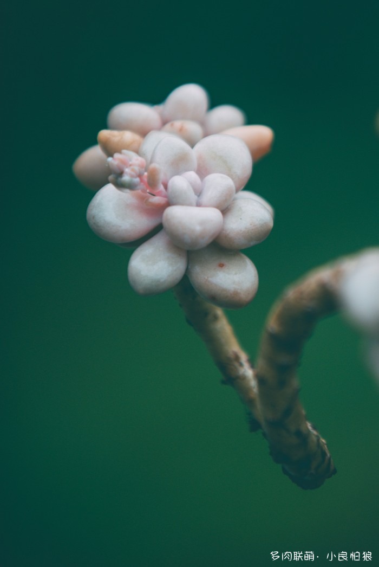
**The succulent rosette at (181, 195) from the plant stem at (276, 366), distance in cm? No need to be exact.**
approx. 4 cm

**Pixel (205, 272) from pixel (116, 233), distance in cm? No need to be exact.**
approx. 2 cm

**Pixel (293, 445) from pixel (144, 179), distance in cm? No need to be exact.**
approx. 6 cm

